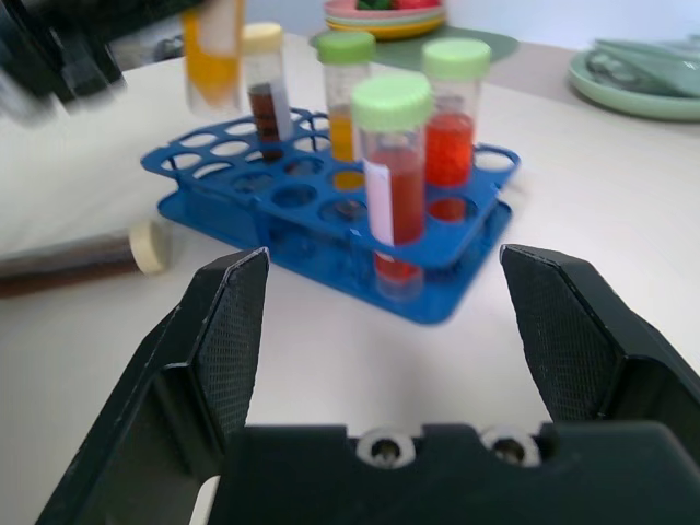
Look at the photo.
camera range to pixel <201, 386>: 6.2 centimeters.
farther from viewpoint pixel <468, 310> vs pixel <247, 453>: Pixel <468, 310>.
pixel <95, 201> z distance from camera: 34.9 centimeters.
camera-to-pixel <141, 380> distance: 5.9 centimeters.
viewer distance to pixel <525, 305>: 9.1 centimeters.
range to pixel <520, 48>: 58.8 centimeters.
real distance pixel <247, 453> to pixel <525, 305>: 6.6 centimeters.
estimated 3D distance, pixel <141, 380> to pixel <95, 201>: 34.5 centimeters.
